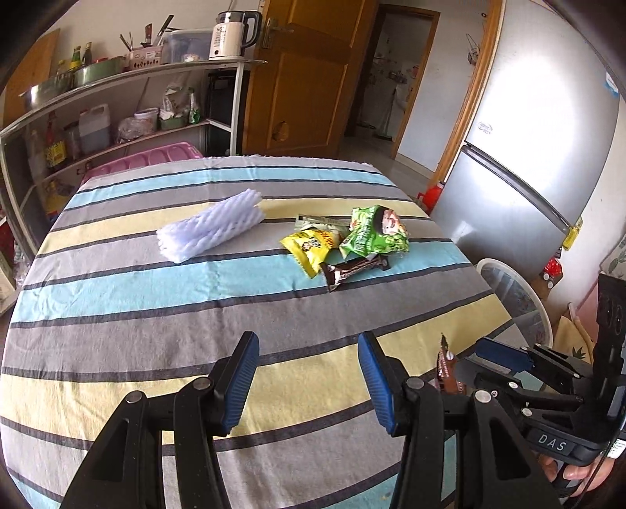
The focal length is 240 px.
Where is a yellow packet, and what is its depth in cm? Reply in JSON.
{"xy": [309, 246], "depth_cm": 21.5}
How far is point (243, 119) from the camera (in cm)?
98.3
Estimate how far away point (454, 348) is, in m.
0.186
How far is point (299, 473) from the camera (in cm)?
10.5
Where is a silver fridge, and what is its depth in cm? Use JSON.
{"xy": [488, 191], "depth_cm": 59.5}
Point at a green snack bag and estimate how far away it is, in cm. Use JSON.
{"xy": [376, 230], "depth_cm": 22.0}
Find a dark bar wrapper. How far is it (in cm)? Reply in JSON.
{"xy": [335, 274], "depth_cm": 20.7}
